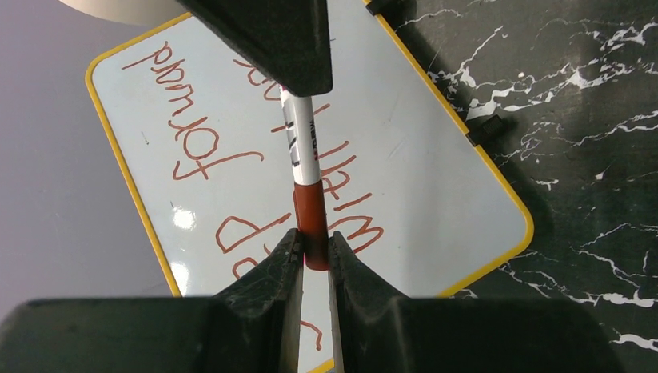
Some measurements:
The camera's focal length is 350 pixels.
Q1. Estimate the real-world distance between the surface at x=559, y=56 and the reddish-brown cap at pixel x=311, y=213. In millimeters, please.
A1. 249 mm

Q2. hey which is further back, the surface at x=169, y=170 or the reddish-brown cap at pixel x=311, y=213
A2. The surface at x=169, y=170

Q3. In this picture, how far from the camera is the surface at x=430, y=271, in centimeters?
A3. 26.6 cm

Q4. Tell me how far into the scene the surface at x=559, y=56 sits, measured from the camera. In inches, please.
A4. 10.4 in

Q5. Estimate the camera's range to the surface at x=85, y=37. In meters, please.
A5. 0.566 m

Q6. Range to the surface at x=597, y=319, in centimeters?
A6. 27.9 cm

